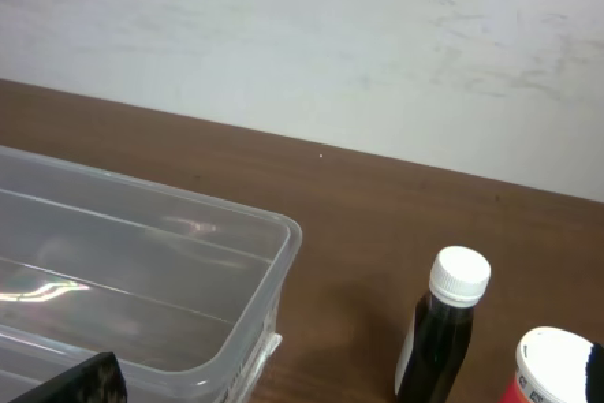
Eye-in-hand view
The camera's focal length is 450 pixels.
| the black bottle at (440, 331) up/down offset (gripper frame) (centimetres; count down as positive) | 8.8 |
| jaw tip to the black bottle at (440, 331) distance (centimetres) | 16.2 |
